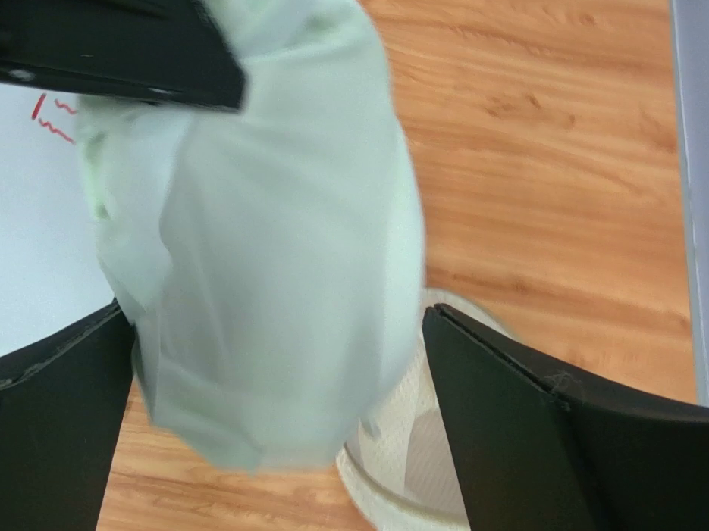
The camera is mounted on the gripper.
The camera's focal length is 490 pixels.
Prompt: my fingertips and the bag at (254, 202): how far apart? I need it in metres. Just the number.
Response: 0.037

